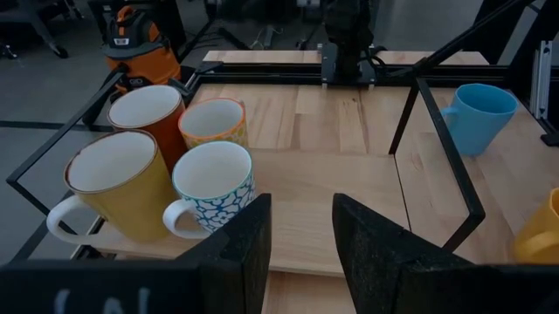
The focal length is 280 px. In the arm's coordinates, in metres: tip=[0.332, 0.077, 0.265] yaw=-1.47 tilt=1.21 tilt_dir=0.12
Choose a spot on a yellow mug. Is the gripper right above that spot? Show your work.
Yellow mug: at (536, 241)
Going straight down, the gripper lands: below the picture
Gap right in the picture ≈ 0.258 m
Gap up in the picture ≈ 0.105 m
Picture right, in the arm's axes = (cos(yaw), sin(yaw)) = (cos(-1.47), sin(-1.47)) = (0.101, -0.995)
Picture up, in the arm's axes = (-sin(yaw), cos(yaw)) = (0.995, 0.101)
Move = gap right × picture right + gap up × picture up = 0.258 × (0.101, -0.995) + 0.105 × (0.995, 0.101) = (0.131, -0.246) m
New position = tip + move = (0.332, 0.077) + (0.131, -0.246) = (0.463, -0.169) m
Distance to move = √(0.131² + (-0.246)²) = 0.279 m
Lined up (within 0.02 m)? 0.279 ≥ 0.02, so no
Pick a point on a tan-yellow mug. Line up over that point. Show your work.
Tan-yellow mug: at (117, 179)
Going straight down, the gripper lands: below the picture
Gap right in the picture ≈ -0.180 m
Gap up in the picture ≈ 0.128 m
Picture right, in the arm's axes = (cos(yaw), sin(yaw)) = (cos(-1.47), sin(-1.47)) = (0.101, -0.995)
Picture up, in the arm's axes = (-sin(yaw), cos(yaw)) = (0.995, 0.101)
Move = gap right × picture right + gap up × picture up = -0.180 × (0.101, -0.995) + 0.128 × (0.995, 0.101) = (0.109, 0.192) m
New position = tip + move = (0.332, 0.077) + (0.109, 0.192) = (0.441, 0.269) m
Distance to move = √(0.109² + 0.192²) = 0.221 m
Lined up before the move (within 0.02 m)? 0.221 ≥ 0.02, so no
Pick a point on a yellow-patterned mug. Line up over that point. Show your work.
Yellow-patterned mug: at (212, 121)
Going straight down, the gripper lands: below the picture
Gap right in the picture ≈ -0.106 m
Gap up in the picture ≈ 0.235 m
Picture right, in the arm's axes = (cos(yaw), sin(yaw)) = (cos(-1.47), sin(-1.47)) = (0.101, -0.995)
Picture up, in the arm's axes = (-sin(yaw), cos(yaw)) = (0.995, 0.101)
Move = gap right × picture right + gap up × picture up = -0.106 × (0.101, -0.995) + 0.235 × (0.995, 0.101) = (0.223, 0.129) m
New position = tip + move = (0.332, 0.077) + (0.223, 0.129) = (0.555, 0.206) m
Distance to move = √(0.223² + 0.129²) = 0.258 m
Lined up before the move (within 0.02 m)? 0.258 ≥ 0.02, so no
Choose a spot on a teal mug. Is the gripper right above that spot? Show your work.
Teal mug: at (212, 171)
Going straight down, the gripper lands: below the picture
Gap right in the picture ≈ -0.091 m
Gap up in the picture ≈ 0.147 m
Picture right, in the arm's axes = (cos(yaw), sin(yaw)) = (cos(-1.47), sin(-1.47)) = (0.101, -0.995)
Picture up, in the arm's axes = (-sin(yaw), cos(yaw)) = (0.995, 0.101)
Move = gap right × picture right + gap up × picture up = -0.091 × (0.101, -0.995) + 0.147 × (0.995, 0.101) = (0.137, 0.105) m
New position = tip + move = (0.332, 0.077) + (0.137, 0.105) = (0.469, 0.182) m
Distance to move = √(0.137² + 0.105²) = 0.173 m
Lined up (within 0.02 m)? 0.173 ≥ 0.02, so no
